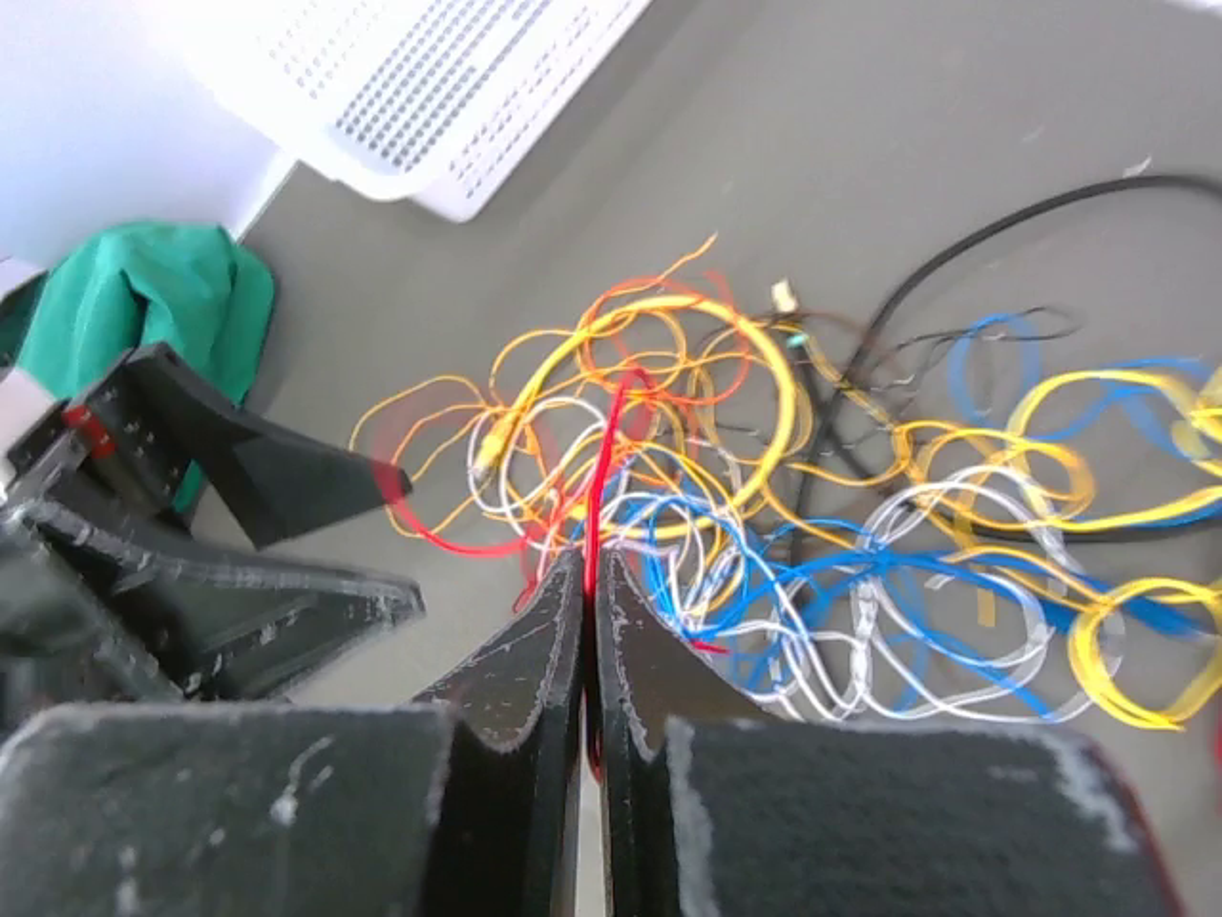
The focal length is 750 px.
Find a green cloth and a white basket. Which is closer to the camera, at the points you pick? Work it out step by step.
Green cloth: at (180, 285), depth ≈ 49.8 cm
White basket: at (417, 100), depth ≈ 60.4 cm
Comparison: 49.8 < 60.4
Closer: green cloth
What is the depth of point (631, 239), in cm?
52.2
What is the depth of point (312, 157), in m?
0.49
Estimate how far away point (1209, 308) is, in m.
0.41
